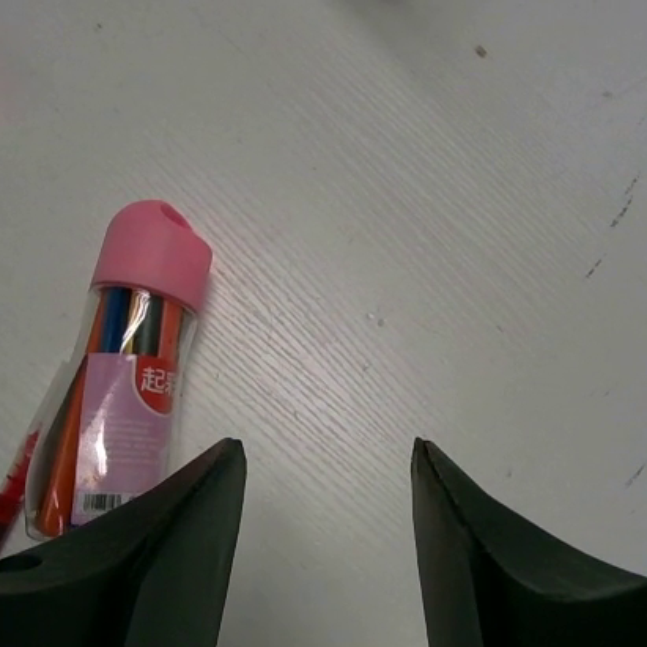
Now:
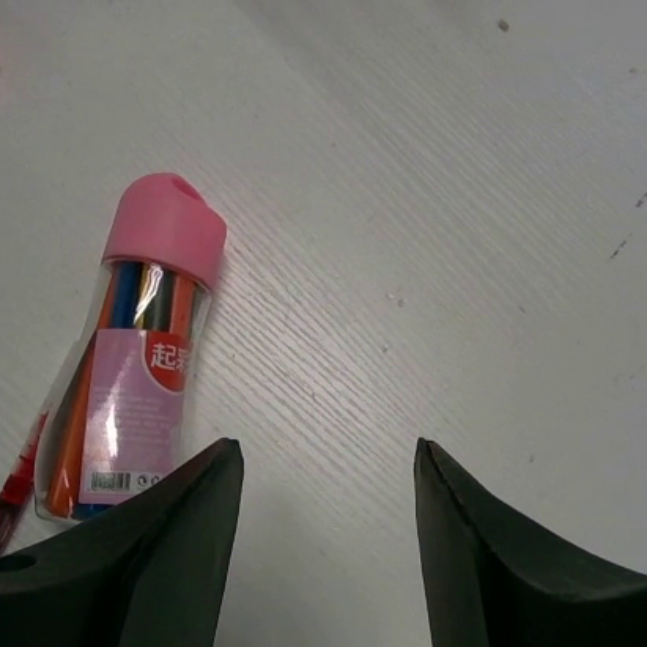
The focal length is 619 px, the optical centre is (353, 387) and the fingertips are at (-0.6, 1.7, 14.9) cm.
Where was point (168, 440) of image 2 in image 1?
[156, 461]
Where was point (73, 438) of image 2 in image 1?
[64, 459]
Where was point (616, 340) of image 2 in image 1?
[591, 358]
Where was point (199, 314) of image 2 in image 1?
[185, 337]
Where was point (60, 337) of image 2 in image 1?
[47, 358]
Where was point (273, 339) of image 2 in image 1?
[256, 359]
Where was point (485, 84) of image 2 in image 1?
[463, 108]
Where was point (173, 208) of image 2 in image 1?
[161, 235]
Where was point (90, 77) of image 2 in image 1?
[77, 105]
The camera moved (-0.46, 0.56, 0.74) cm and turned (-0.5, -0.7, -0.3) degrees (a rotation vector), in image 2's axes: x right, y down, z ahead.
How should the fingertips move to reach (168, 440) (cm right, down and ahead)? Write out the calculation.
In image 1: (156, 461)
Lens distortion: small
Corrected for the turn = (156, 461) rotated by (0.5, 0.7, 0.3) degrees = (164, 454)
Disparity in y = 454 - 440 = 14 px
Pixels from centre = 454 - 387 = 67 px
Depth = (focal length × move down - pixels from centre × move ahead) / disparity = (619 × 0.56 - 67 × 0.74) / 14 = (346.64 - 49.58) / 14 = 297.06 / 14 = 21.2 cm
Right of the camera = (x - centre x) × depth / focal length = (168 - 353) × 21.2 / 619 = -6.3 cm
Down from the camera = (y - centre y) × depth / focal length = (440 - 387) × 21.2 / 619 = 1.8 cm
Offset = (right, down, depth) - fingertips = (-6.3, 1.8, 21.2) - (-0.6, 1.7, 14.9) = (-5.7, 0.1, 6.3) cm
Between the fingers? no
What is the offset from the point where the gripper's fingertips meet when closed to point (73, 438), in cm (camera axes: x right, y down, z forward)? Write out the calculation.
In image 1: (64, 459)
Lens distortion: small
Corrected for the turn = (64, 459) rotated by (0.5, 0.7, 0.3) degrees = (73, 452)
Disparity in y = 452 - 438 = 14 px
Pixels from centre = 452 - 387 = 65 px
Depth = (focal length × move down - pixels from centre × move ahead) / disparity = (619 × 0.56 - 65 × 0.74) / 14 = (346.64 - 48.1) / 14 = 298.54 / 14 = 21.3 cm
Right of the camera = (x - centre x) × depth / focal length = (73 - 353) × 21.3 / 619 = -9.6 cm
Down from the camera = (y - centre y) × depth / focal length = (438 - 387) × 21.3 / 619 = 1.8 cm
Offset = (right, down, depth) - fingertips = (-9.6, 1.8, 21.3) - (-0.6, 1.7, 14.9) = (-9.0, 0.1, 6.4) cm
Between the fingers? no
